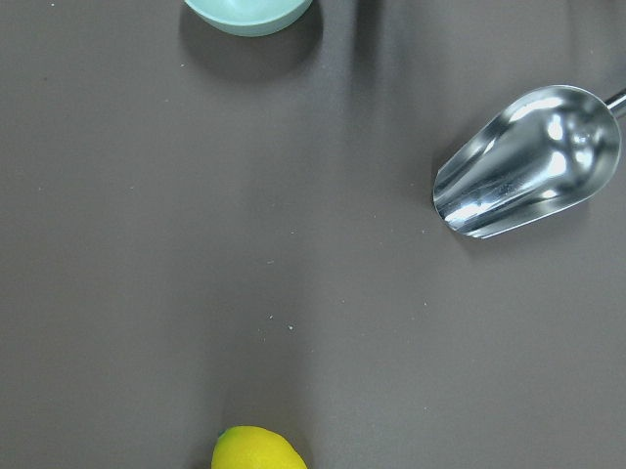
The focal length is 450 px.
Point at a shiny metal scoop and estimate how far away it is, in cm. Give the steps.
Position in the image: (546, 153)
Edges: (512, 102), (554, 212)
Size in pixels = √((554 − 512)² + (212 − 102)²) = 118 px
Actual size ≈ 9.5 cm
Distance from the camera = focal length × actual size ÷ size in pixels = 450 × 9.5 ÷ 118 = 36.2 cm
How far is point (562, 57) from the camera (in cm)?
40.3
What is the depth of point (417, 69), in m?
0.41
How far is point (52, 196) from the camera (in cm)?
41.4
